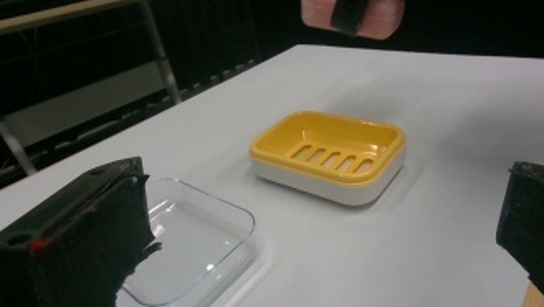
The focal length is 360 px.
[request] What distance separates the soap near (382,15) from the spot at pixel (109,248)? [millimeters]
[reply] 261
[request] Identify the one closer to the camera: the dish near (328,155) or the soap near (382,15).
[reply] soap
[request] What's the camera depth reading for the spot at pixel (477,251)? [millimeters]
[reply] 236
